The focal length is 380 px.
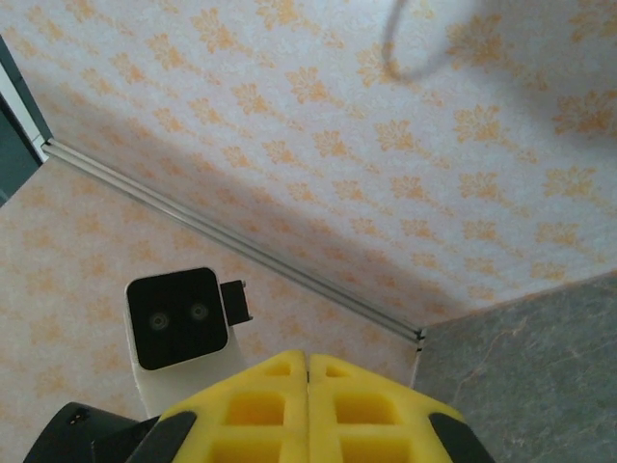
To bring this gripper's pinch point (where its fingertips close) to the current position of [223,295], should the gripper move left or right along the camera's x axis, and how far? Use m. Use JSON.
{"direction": "left", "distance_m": 0.045}

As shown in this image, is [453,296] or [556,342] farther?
[453,296]

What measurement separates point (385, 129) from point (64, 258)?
692 millimetres

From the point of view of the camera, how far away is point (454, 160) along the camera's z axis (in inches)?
17.79

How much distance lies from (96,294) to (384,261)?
577mm

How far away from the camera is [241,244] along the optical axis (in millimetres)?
865

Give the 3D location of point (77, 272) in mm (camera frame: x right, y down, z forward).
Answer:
(-477, 90, 759)

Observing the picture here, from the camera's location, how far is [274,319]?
84.5 centimetres

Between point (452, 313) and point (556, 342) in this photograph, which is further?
point (452, 313)

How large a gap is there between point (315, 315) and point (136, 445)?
2.449 ft

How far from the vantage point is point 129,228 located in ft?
2.699

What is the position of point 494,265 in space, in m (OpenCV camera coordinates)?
(0.288, 0.059, 0.594)

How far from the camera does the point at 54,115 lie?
73.5 centimetres

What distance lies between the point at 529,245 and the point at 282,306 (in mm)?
525

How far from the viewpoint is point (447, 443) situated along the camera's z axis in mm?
56

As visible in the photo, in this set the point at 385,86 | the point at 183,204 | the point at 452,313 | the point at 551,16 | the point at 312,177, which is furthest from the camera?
the point at 183,204

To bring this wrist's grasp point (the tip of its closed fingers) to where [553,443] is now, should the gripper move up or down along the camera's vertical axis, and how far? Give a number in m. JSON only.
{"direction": "down", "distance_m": 0.227}

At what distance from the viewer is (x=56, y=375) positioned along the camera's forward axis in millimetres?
685

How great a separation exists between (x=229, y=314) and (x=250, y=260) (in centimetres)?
69.7

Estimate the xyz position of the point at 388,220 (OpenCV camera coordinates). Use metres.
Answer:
(0.121, -0.013, 0.604)

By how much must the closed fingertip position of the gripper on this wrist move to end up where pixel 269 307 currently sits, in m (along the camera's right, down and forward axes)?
(-0.097, 0.143, 0.758)

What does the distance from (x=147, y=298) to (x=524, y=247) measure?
522 mm

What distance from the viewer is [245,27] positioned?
0.409m

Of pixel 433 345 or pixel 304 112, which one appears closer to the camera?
pixel 304 112

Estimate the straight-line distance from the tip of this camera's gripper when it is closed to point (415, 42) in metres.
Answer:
0.348

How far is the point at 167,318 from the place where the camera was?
16.9 centimetres

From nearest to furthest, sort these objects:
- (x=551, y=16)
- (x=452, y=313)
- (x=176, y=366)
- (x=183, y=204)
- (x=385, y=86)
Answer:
(x=176, y=366)
(x=551, y=16)
(x=385, y=86)
(x=452, y=313)
(x=183, y=204)
